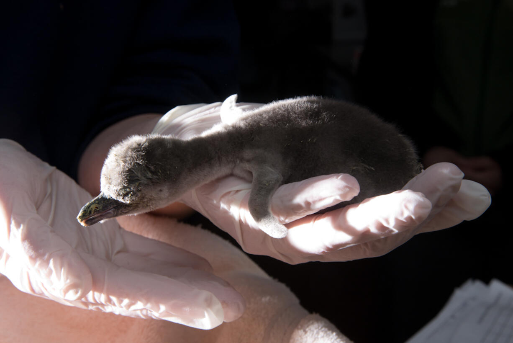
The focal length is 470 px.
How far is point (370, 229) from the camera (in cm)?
23.9
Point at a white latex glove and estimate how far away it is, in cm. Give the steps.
Location: (320, 193)
Endpoints: (156, 132), (477, 217)
Span in pixels = sqrt((477 - 156)^2 + (217 - 132)^2) = 332 px
Actual span ≈ 18.5 cm
Distance = focal length * actual span / span in pixels = 470 * 18.5 / 332 = 26.2 cm
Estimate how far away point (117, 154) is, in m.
0.255
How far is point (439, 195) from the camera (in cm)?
24.0
